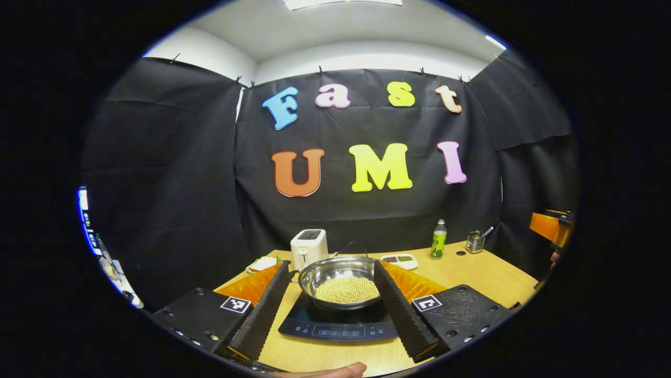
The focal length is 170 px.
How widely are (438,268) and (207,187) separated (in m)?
1.180

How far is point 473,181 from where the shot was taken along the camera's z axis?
0.778 meters

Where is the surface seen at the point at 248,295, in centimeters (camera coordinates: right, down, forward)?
(-5.5, 7.6, 7.8)

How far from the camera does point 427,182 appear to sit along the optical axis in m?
0.849

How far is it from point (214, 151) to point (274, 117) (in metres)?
0.453

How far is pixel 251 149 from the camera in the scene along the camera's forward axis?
94.0cm

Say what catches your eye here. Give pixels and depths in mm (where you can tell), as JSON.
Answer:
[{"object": "wooden desk", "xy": [482, 273]}, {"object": "green bottle", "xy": [438, 240], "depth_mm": 576}, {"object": "boxy white toaster", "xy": [309, 247], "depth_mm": 589}, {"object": "pot", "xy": [339, 281], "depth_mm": 443}]

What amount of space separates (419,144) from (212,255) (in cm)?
137.3

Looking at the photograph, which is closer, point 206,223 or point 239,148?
point 206,223

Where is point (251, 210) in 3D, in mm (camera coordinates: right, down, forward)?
(-513, 130, 943)

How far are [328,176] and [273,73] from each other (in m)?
1.392

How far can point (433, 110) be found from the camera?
849 millimetres

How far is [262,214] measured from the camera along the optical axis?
0.941 metres

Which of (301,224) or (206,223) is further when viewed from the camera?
(301,224)

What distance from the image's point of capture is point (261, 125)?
942 millimetres

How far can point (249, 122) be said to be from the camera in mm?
945

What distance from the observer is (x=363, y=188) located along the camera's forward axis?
913mm

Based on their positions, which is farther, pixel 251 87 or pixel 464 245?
pixel 251 87
